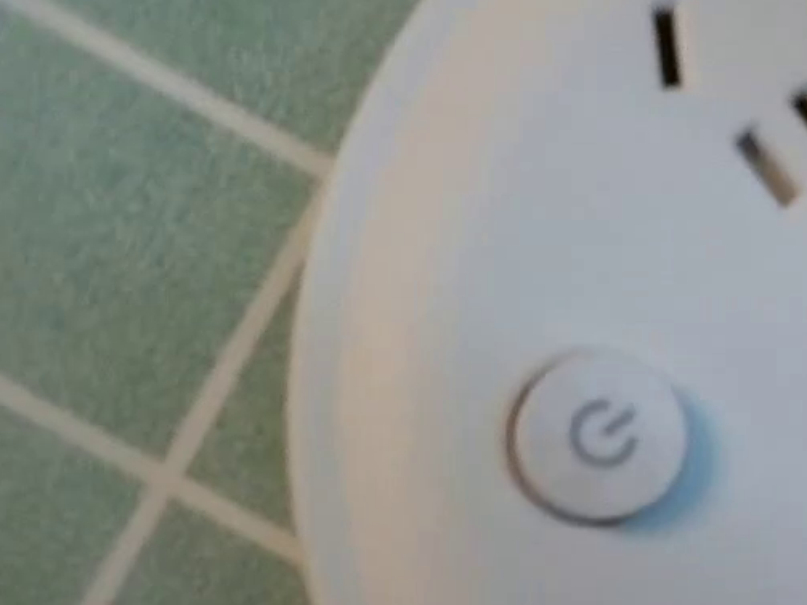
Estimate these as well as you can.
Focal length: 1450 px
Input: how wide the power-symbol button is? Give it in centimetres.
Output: about 1.4 cm
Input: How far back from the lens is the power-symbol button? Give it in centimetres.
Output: about 12.0 cm
